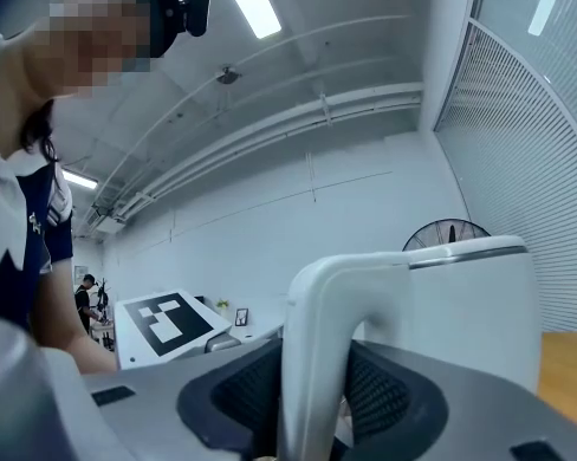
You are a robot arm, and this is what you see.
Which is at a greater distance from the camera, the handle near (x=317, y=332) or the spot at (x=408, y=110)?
Farther: the spot at (x=408, y=110)

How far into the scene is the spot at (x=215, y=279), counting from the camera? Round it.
Roughly 215 cm from the viewpoint.

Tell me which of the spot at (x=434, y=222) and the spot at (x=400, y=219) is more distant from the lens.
I'd go with the spot at (x=400, y=219).

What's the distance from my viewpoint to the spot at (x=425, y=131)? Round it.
It's about 144 cm away.

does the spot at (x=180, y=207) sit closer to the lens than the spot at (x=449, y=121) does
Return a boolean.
false

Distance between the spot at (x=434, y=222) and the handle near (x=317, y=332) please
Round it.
Just about 136 cm.

